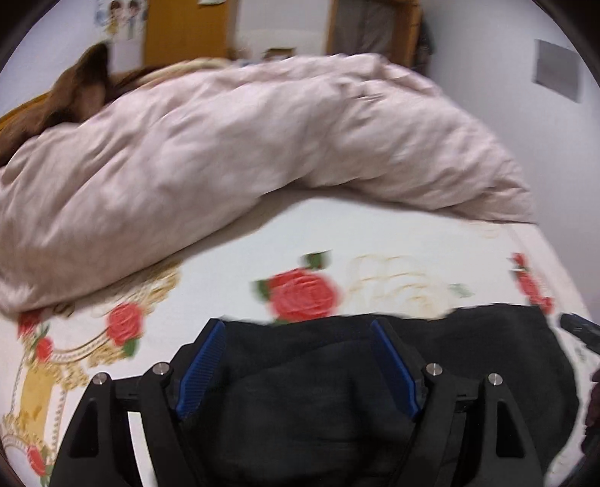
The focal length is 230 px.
distance camera to pixel (394,128): 37.6 cm
greater camera distance (pixel (99,308), pixel (483,178)): Pixel (483,178)
pixel (196,227) camera depth: 30.6 cm
